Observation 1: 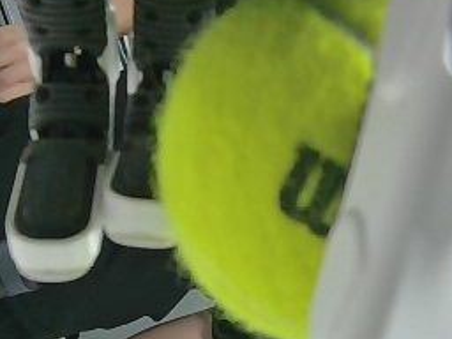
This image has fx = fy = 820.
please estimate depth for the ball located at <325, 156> 11.2 centimeters
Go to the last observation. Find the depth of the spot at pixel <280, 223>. 11.6 centimeters
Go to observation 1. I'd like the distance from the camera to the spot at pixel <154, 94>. 16.6 centimeters
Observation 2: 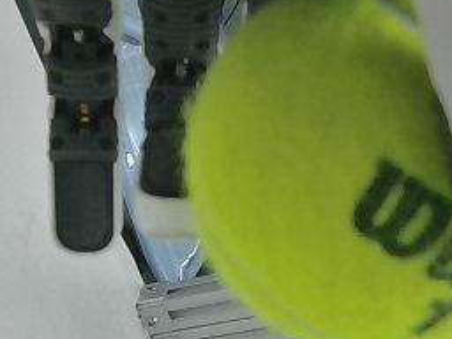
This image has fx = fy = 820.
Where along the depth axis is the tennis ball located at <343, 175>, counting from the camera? 9.5 centimeters
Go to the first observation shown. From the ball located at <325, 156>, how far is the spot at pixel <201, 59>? 2.3 centimeters
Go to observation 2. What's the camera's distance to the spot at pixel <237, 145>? 10.4 centimeters
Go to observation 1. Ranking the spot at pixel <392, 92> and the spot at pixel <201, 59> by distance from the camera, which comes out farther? The spot at pixel <201, 59>
